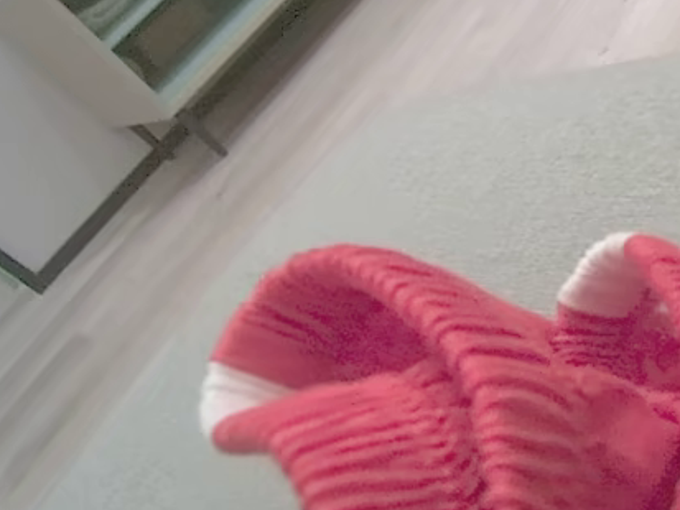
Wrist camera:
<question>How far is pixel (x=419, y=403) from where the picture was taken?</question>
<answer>I'd say 8.6 centimetres.</answer>
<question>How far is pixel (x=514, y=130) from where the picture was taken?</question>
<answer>I'd say 44.9 centimetres.</answer>
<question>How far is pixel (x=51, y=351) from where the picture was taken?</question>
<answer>I'd say 195.7 centimetres.</answer>
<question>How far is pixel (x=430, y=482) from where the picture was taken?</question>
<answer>I'd say 7.9 centimetres.</answer>
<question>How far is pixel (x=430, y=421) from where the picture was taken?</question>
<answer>I'd say 8.4 centimetres.</answer>
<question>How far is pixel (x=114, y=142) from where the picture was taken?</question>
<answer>I'd say 232.7 centimetres.</answer>
